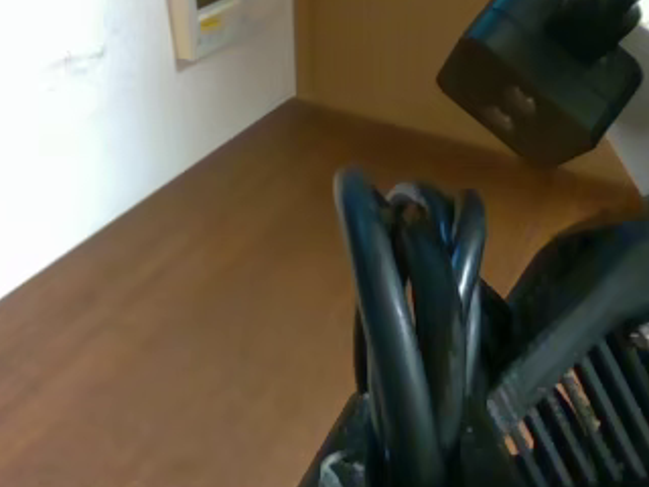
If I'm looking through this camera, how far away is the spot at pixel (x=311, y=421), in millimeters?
Roughly 545 mm from the viewpoint.
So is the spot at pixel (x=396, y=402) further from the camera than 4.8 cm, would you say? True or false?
True
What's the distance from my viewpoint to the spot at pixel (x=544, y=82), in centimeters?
Looks like 14.3 cm.
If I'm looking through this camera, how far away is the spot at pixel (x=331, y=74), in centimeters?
Approximately 95.1 cm.
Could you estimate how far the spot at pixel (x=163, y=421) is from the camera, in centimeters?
Somewhere near 55.3 cm.
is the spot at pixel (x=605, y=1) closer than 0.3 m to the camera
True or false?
True
